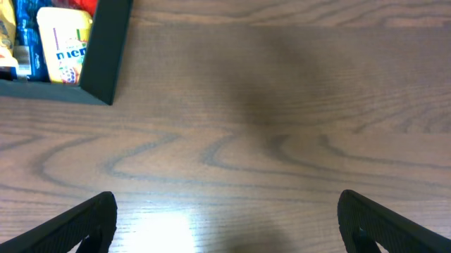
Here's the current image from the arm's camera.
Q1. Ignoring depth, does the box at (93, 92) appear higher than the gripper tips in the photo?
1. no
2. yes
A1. 2

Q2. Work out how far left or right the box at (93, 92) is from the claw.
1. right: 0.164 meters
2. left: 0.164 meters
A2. 2

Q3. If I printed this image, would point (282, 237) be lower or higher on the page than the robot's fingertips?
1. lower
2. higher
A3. 1

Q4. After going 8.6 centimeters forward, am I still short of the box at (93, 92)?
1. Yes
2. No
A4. 1

